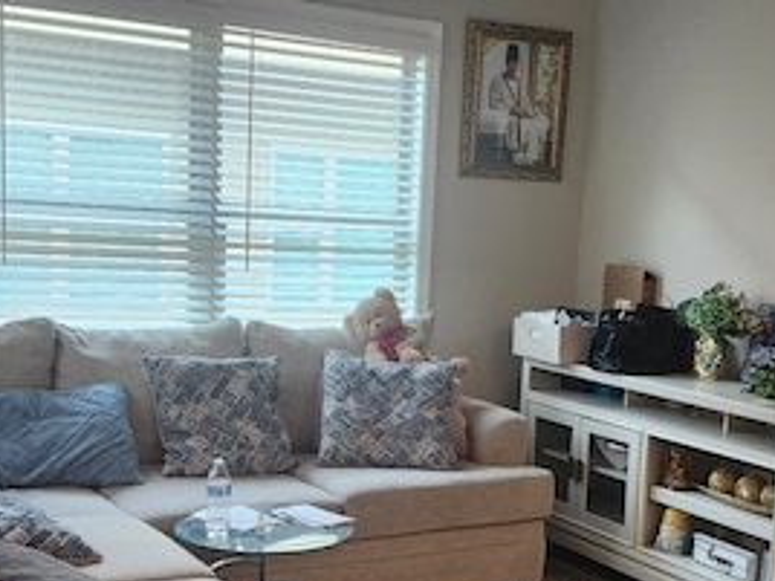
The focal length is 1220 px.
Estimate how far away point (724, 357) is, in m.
4.39
